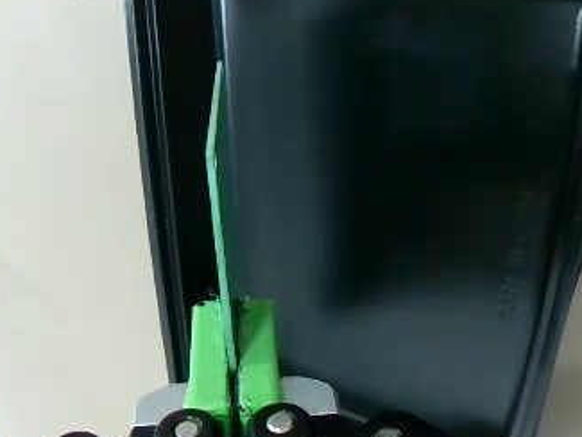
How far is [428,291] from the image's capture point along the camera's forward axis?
196mm

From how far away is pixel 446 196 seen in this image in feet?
0.589

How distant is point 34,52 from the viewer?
26.7 cm

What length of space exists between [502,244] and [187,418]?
0.105 meters

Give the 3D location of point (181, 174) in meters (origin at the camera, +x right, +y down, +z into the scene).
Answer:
(-0.035, -0.014, 0.203)

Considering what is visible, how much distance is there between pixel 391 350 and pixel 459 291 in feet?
0.123

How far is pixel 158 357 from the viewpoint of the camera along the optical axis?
302 millimetres

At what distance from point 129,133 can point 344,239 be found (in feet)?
0.332

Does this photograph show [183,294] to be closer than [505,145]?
No

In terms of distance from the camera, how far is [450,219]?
182 mm

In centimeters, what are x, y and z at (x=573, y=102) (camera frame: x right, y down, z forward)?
(6.9, -2.7, 14.6)

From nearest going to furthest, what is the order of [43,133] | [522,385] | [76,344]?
1. [522,385]
2. [43,133]
3. [76,344]

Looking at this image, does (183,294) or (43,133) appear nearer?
(183,294)

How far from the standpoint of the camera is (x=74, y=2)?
240mm

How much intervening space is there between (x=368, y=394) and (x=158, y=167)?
0.110 m

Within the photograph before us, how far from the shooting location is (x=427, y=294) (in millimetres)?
198

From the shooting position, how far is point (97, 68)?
247 mm

